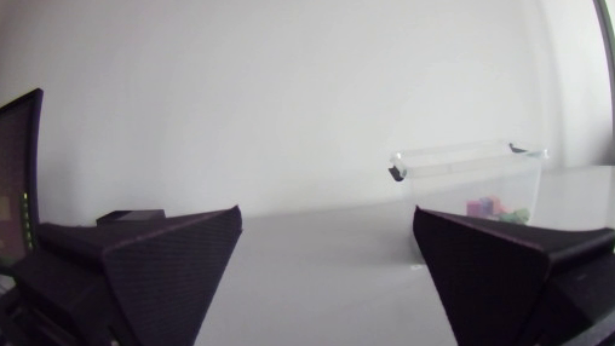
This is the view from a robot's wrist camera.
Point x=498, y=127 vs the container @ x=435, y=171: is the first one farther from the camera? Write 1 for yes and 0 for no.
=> 1
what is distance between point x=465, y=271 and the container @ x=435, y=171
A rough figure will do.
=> 338 mm
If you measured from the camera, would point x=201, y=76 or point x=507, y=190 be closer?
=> Point x=507, y=190
